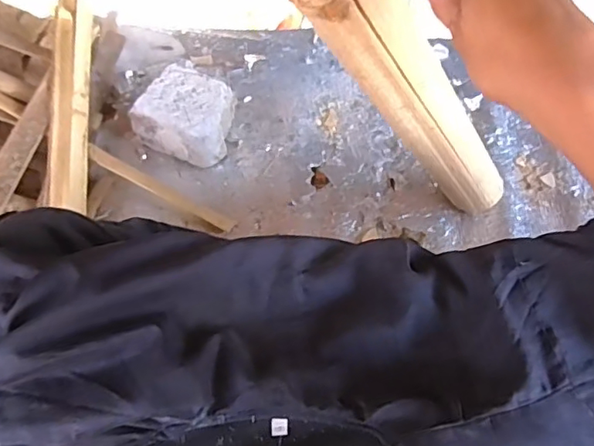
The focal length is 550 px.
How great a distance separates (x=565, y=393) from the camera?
1.458 ft

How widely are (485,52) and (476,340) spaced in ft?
0.887

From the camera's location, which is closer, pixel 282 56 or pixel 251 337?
pixel 251 337

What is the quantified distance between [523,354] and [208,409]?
0.875 feet

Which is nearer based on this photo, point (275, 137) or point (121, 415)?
point (121, 415)

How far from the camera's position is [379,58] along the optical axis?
0.503m

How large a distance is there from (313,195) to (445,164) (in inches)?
8.66

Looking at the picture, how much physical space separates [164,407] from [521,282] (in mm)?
329

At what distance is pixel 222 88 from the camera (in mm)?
829

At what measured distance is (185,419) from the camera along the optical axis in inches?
17.71

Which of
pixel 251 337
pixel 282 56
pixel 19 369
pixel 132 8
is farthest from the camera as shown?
pixel 132 8

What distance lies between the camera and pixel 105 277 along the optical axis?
0.460 meters

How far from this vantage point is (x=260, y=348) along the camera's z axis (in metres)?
0.494

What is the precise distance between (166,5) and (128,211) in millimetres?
1163

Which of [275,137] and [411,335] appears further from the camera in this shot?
[275,137]

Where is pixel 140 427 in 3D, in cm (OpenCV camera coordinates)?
(-12.2, 16.1, 44.9)

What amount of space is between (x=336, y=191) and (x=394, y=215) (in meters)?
0.095

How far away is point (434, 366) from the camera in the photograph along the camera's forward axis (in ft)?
1.595

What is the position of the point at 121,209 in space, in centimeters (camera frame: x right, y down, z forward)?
(-24.2, -2.0, 79.9)

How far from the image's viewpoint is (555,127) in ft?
0.945

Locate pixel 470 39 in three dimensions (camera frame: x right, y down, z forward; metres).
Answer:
(0.104, -0.109, 0.319)

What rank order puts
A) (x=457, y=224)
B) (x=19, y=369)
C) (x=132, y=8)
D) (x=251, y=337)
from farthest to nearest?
(x=132, y=8)
(x=457, y=224)
(x=251, y=337)
(x=19, y=369)

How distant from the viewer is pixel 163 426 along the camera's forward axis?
45.1 centimetres
